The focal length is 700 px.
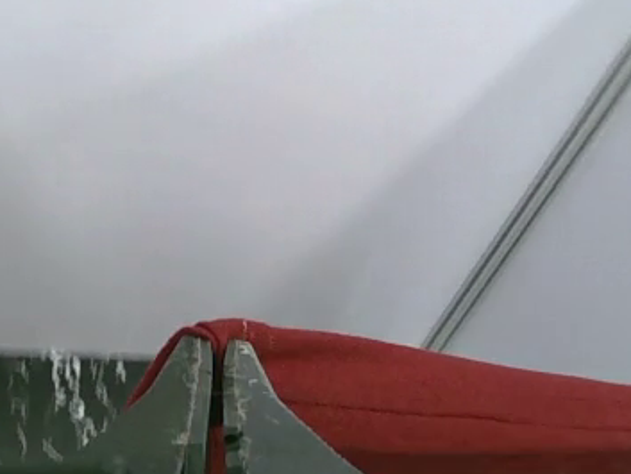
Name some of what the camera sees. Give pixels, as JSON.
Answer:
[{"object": "maroon cloth", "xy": [496, 408]}]

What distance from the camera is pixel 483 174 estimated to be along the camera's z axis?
3.559ft

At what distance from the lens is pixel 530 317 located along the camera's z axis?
1.132m

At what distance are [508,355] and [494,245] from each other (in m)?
0.178

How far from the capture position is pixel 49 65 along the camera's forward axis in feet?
2.305

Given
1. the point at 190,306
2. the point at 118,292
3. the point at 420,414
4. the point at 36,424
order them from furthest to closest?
1. the point at 190,306
2. the point at 118,292
3. the point at 36,424
4. the point at 420,414

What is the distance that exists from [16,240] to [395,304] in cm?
63.4

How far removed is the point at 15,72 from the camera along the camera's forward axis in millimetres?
692

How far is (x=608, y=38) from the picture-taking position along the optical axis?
1.026 metres

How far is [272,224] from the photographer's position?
3.173 ft

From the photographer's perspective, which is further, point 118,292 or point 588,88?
point 588,88

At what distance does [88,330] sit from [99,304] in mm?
47

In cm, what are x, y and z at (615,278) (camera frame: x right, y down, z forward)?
(41.7, 5.9, 103.0)

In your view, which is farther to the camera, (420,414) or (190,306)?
(190,306)

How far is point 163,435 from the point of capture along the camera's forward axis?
0.298 feet

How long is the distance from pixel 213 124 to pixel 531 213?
1.855 ft

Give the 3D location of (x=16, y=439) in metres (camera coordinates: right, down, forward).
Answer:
(-0.361, 0.245, 0.797)

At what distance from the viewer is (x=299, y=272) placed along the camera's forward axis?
1050 mm
